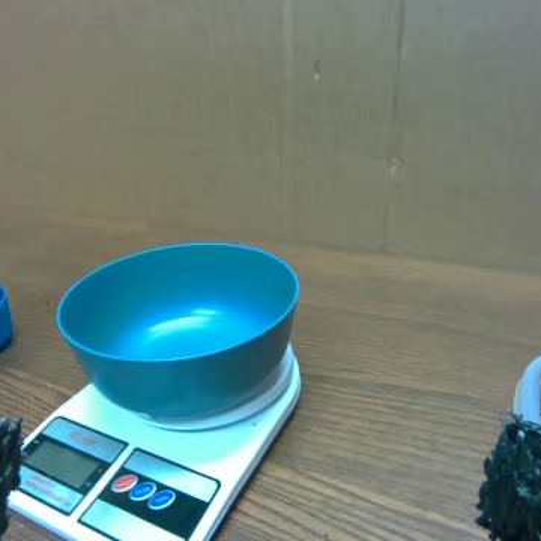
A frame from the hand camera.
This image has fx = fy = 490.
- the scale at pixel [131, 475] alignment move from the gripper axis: 8 cm left, then 17 cm down
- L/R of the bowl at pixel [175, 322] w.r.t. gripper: left
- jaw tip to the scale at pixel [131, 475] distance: 24 cm
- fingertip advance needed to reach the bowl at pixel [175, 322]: 29 cm
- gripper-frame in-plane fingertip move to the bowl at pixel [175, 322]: 7 cm left, then 14 cm down
